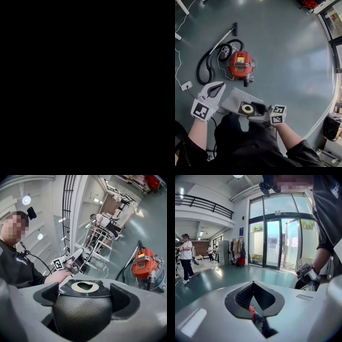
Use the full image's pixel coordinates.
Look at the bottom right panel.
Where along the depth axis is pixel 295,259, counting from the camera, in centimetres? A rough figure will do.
Estimated at 185 centimetres.
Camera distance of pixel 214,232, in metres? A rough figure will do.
It's roughly 2.93 metres from the lens.
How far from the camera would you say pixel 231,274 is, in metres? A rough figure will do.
Close to 1.61 metres.
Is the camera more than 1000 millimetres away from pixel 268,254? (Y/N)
Y
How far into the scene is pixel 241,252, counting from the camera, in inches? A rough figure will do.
Roughly 86 inches from the viewpoint.
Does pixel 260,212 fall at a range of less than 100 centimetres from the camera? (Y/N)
N
